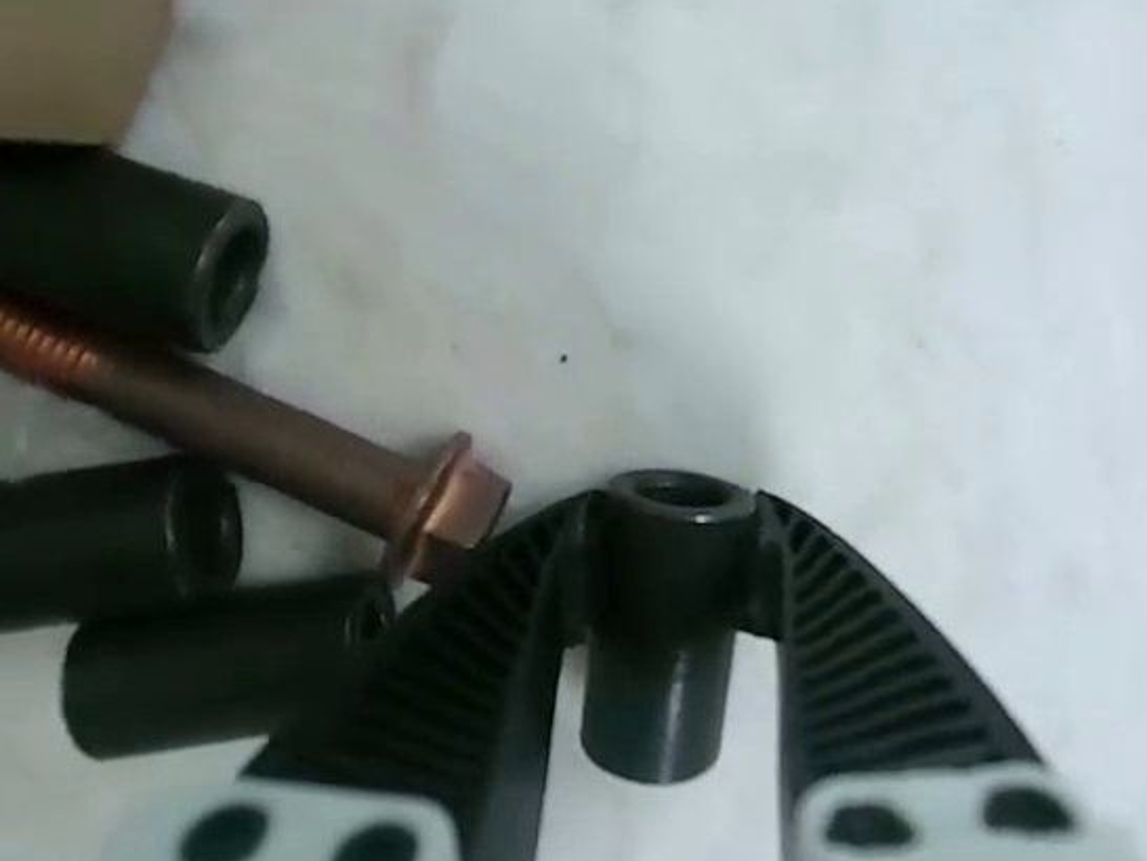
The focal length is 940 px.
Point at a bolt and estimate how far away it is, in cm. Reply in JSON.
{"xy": [232, 418], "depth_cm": 10.6}
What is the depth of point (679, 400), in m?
0.12
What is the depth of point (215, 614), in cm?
10.7
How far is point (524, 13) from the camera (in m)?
0.11
